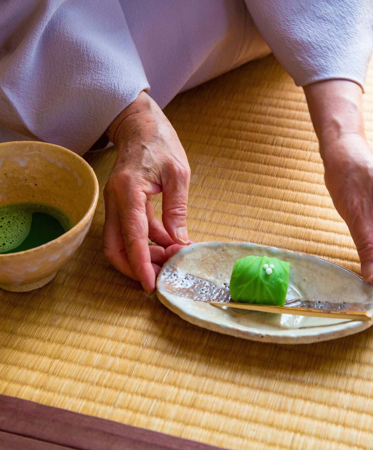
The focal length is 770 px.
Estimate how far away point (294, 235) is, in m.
0.672
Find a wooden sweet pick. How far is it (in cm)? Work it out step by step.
Pixel: (299, 311)
Opposite edges: (210, 303), (370, 316)
Span in the image = √((370 − 210)² + (316 − 303)²) = 161 px
Actual span ≈ 12.1 cm
Distance = focal length × actual span / span in the image = 770 × 12.1 / 161 = 57.9 cm
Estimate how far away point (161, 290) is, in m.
0.607
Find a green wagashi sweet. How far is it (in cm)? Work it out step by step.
Pixel: (260, 280)
Opposite edges: (230, 281), (288, 279)
Span in the image = √((288 − 230)² + (281 − 279)²) = 58 px
Actual span ≈ 4.4 cm
Distance = focal length × actual span / span in the image = 770 × 4.4 / 58 = 58.4 cm
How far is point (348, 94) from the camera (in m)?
0.691
